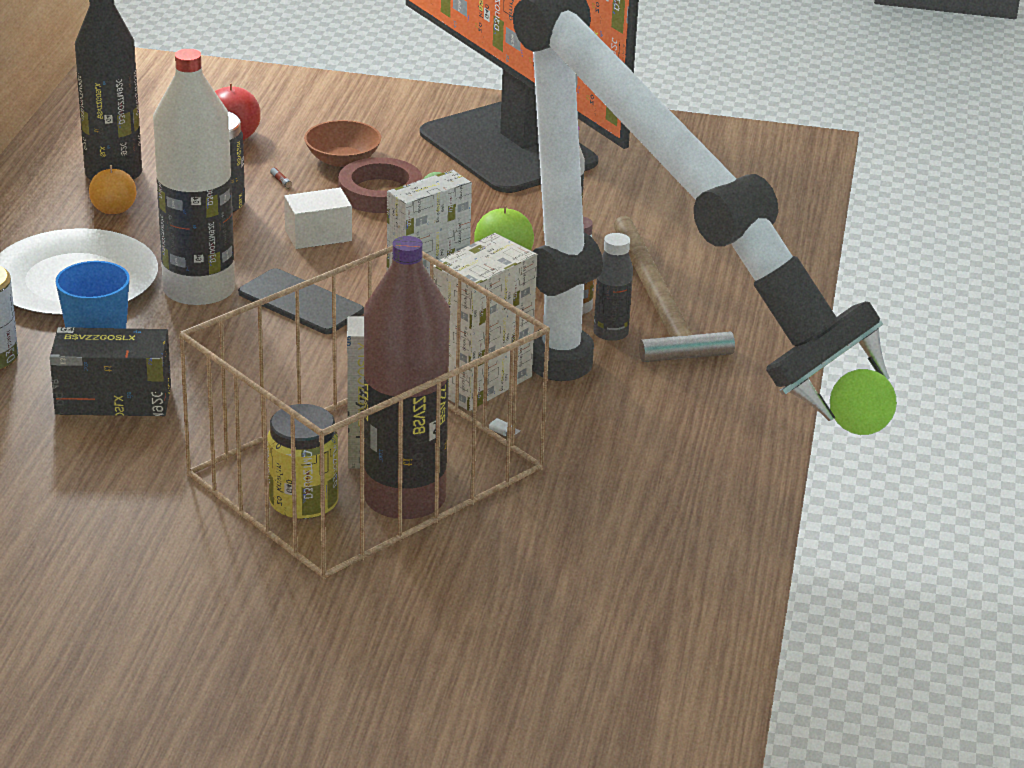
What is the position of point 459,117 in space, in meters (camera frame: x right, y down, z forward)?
(-0.073, -0.371, 3.210)

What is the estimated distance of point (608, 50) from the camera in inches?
95.96

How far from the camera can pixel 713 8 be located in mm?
5268

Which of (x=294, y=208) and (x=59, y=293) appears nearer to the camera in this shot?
(x=59, y=293)

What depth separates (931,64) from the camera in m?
5.056

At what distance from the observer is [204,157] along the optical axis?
2685 millimetres

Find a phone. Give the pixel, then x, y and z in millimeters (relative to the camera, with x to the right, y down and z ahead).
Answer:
(309, 301), at (-245, -100, 2790)

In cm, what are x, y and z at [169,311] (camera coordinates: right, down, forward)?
(-41.2, -8.7, 277.5)

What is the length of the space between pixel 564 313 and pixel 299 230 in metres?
0.430

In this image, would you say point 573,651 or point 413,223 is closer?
point 573,651

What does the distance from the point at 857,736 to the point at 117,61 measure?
1363 mm

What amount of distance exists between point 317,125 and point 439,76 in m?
1.826

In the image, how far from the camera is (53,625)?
2.277 meters

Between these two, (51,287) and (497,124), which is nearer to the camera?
(51,287)

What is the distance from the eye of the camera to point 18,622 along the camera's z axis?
2279 millimetres

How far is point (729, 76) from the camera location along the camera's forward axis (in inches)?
195.73

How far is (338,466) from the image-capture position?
2519mm

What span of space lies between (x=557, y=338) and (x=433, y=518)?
12.88 inches

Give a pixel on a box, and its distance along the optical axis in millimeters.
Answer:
[508,283], 2573 millimeters
